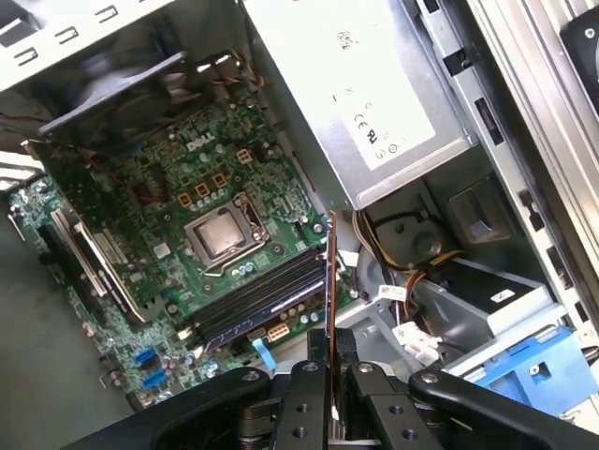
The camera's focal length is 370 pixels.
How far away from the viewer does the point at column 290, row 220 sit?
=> Close to 35.1 centimeters.
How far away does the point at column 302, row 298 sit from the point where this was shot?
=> The depth is 33.3 centimeters.
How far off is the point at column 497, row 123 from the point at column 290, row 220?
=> ~19.7 centimeters
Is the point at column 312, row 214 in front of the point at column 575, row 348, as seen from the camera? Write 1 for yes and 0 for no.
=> 0
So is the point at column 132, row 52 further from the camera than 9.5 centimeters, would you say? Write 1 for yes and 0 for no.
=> 1
